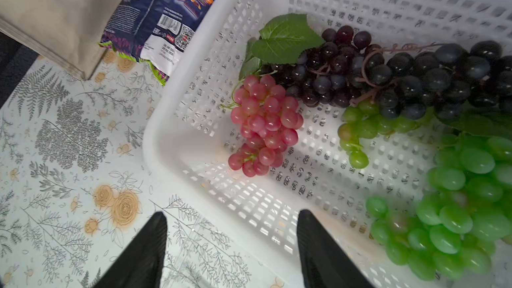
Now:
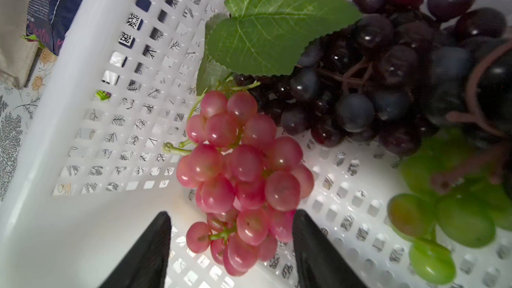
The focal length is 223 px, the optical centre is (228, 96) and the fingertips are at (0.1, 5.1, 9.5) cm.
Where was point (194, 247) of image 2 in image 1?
[233, 165]
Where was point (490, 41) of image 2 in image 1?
[369, 52]
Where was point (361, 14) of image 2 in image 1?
[324, 41]
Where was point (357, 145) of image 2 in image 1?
[323, 111]
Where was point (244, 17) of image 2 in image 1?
[270, 39]
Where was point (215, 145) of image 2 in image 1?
[255, 98]
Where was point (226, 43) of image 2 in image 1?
[261, 50]
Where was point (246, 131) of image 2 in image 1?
[270, 92]
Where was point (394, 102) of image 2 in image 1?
[339, 80]
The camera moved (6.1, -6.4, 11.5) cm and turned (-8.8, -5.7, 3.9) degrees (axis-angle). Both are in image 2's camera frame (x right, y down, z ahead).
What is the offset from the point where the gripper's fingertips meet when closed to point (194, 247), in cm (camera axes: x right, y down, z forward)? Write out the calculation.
Same point in image 1: (233, 165)
Lens distortion: small
Corrected for the turn = (233, 165) rotated by (8.8, 5.7, -3.9) degrees = (258, 128)
Disparity in y = 128 - 247 = -119 px
Pixels from centre = 128 - 96 = 32 px
Depth = (focal length * move down - pixels from centre * move ahead) / disparity = (223 * (-6.4) - 32 * 11.5) / (-119) = (-1427.2 - 368) / (-119) = -1795.2 / (-119) = 15.1 cm
Right of the camera ~ -2.3 cm
Down from the camera ~ 9.6 cm
From the fingertips = (right, down, depth) - fingertips = (-2.3, 9.6, 15.1) - (0.1, 5.1, 9.5) = (-2.4, 4.5, 5.6) cm
Between the fingers? no
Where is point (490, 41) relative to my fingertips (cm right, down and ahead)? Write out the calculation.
Same point in image 1: (369, 52)
Lens distortion: small
Corrected for the turn = (369, 52) rotated by (8.8, 5.7, -3.9) degrees = (405, -2)
Disparity in x = 405 - 490 = -85 px
Pixels from centre = 405 - 228 = 177 px
Depth = (focal length * move right - pixels from centre * move ahead) / disparity = (223 * 6.1 - 177 * 11.5) / (-85) = (1360.3 - 2035.5) / (-85) = -675.2 / (-85) = 7.9 cm
Right of the camera = (x - centre x) * depth / focal length = (490 - 228) * 7.9 / 223 = 9.3 cm
Down from the camera = (y - centre y) * depth / focal length = (41 - 96) * 7.9 / 223 = -1.9 cm
From the fingertips = (right, down, depth) - fingertips = (9.3, -1.9, 7.9) - (0.1, 5.1, 9.5) = (9.2, -7.0, -1.6) cm
Between the fingers? no
